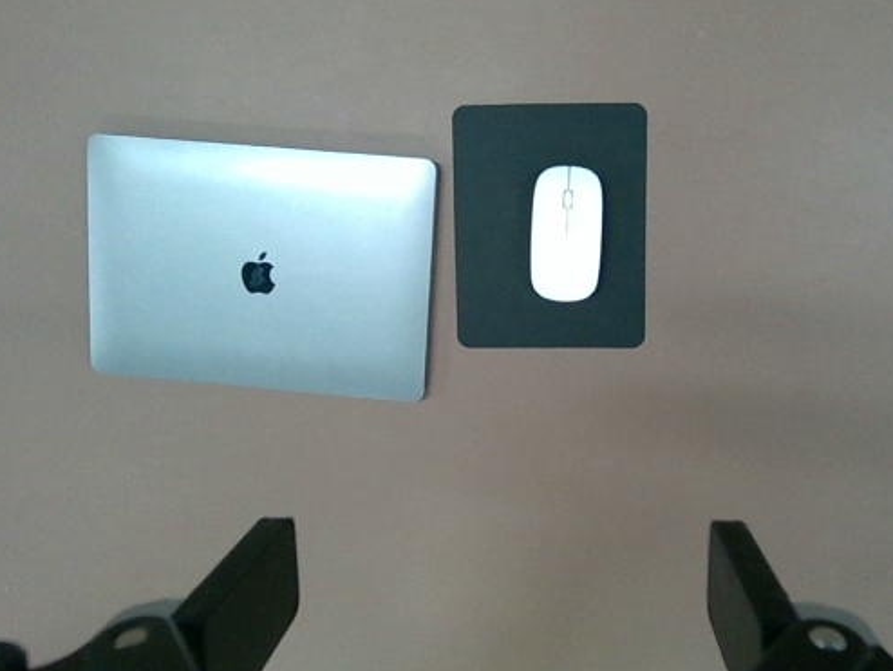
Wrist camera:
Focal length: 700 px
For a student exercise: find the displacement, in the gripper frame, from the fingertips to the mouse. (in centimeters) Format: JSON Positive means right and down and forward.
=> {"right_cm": 2.8, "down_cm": -7.3, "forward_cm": 43.2}
